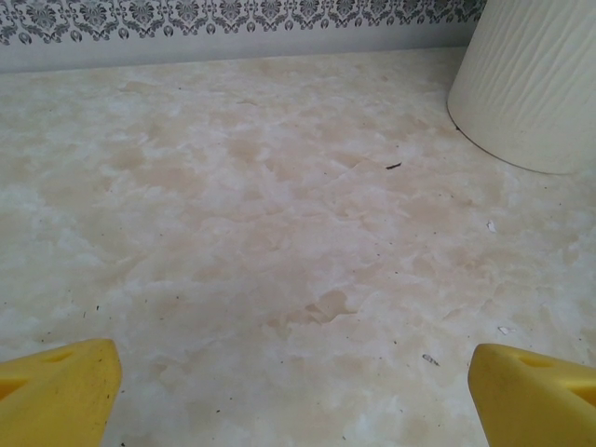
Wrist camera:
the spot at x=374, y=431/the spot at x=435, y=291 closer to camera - The spot at x=374, y=431.
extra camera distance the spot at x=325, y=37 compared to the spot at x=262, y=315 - 0.277 m.
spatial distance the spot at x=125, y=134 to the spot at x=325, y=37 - 0.357 m.
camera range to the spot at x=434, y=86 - 0.571 m.
